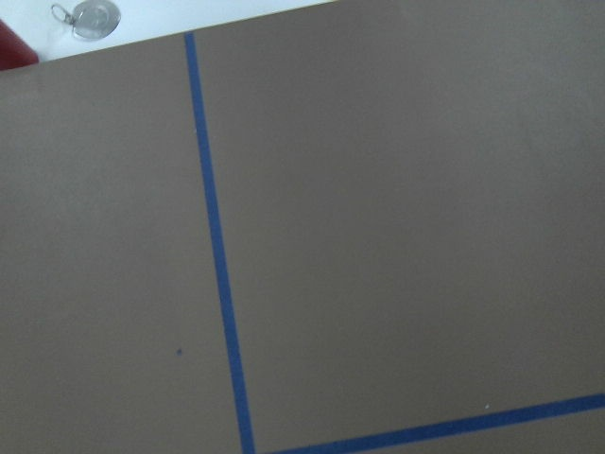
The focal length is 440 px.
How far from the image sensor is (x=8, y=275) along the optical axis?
38.4 centimetres

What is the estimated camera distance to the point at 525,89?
1.283 feet

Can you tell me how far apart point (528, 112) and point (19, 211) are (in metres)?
0.47

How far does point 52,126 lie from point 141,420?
0.28 meters

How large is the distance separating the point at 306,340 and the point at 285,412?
0.186ft

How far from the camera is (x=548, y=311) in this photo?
0.34m

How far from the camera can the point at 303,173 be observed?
0.39 metres

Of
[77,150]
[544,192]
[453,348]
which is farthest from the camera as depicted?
[77,150]

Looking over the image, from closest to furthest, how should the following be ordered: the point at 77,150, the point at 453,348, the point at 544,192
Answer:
the point at 453,348 → the point at 544,192 → the point at 77,150

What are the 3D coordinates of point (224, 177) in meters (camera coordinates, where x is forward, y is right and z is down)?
(0.392, -0.070, -0.046)

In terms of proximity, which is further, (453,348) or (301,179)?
(301,179)

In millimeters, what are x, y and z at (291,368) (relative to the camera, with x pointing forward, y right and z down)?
(346, -9, 110)

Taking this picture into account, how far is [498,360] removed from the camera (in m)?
0.34

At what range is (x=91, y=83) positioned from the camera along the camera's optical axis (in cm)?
42.9

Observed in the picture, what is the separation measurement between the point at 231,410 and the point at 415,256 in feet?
0.62

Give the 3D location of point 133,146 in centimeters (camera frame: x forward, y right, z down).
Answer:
(40.7, -15.6, -7.7)

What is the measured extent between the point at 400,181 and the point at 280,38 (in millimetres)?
184

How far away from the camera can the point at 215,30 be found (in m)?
0.43

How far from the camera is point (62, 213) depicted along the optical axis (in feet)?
1.30

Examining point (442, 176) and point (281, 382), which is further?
point (442, 176)

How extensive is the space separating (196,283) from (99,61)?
24.9cm

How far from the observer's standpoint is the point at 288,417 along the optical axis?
1.106 ft

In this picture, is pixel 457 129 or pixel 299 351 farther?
pixel 457 129
